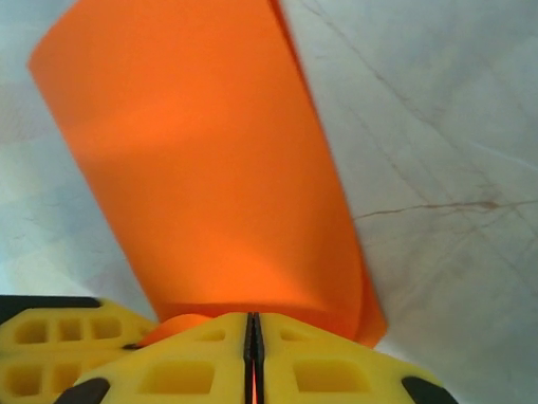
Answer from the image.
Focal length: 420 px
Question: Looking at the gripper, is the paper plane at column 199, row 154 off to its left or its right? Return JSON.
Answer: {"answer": "left"}

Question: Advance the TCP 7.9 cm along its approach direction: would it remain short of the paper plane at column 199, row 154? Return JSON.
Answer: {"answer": false}

